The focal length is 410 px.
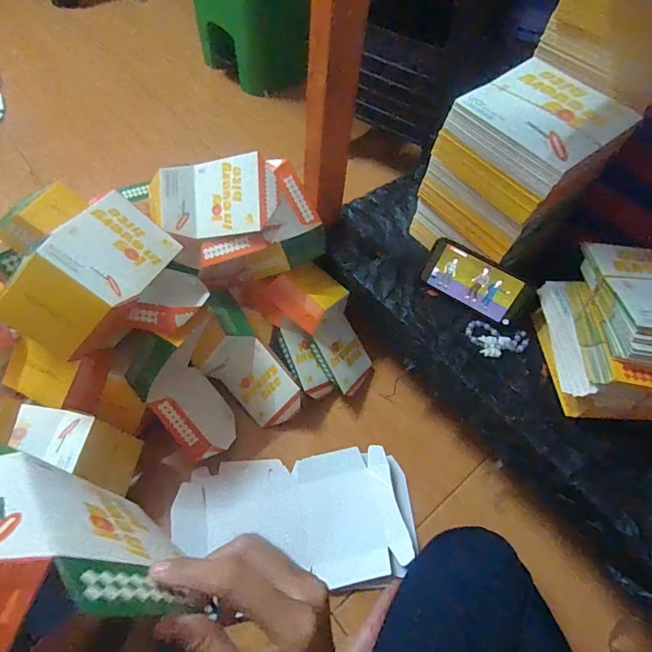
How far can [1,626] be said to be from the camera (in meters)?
0.190

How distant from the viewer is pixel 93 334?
1.493ft

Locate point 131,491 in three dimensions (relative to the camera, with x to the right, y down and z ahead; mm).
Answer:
(-277, 236, 590)

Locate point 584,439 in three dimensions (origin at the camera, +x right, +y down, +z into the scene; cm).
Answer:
(33.3, 14.6, 53.5)

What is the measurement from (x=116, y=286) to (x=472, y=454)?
0.568m

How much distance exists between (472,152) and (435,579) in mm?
555

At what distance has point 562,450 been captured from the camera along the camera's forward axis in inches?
20.75

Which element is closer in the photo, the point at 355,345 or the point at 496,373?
the point at 496,373

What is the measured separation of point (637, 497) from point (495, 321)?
0.895 feet

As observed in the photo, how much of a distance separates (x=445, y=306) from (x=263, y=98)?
0.977m

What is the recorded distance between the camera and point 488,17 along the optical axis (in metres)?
0.810

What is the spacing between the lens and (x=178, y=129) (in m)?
1.215

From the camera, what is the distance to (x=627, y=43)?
1.714ft

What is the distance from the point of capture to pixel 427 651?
470mm

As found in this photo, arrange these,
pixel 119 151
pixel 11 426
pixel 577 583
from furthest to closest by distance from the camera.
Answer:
pixel 119 151
pixel 577 583
pixel 11 426

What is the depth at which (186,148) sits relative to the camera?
1154 mm

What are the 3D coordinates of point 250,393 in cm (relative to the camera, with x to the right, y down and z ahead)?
(-12.0, 10.7, 65.9)

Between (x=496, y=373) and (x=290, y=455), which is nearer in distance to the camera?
(x=496, y=373)

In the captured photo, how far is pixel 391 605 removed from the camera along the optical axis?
50.5 cm

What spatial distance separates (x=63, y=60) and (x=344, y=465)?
151.3 centimetres

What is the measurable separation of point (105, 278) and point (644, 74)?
2.279 feet

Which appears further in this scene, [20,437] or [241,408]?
[241,408]

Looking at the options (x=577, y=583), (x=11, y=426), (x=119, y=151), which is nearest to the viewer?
(x=11, y=426)
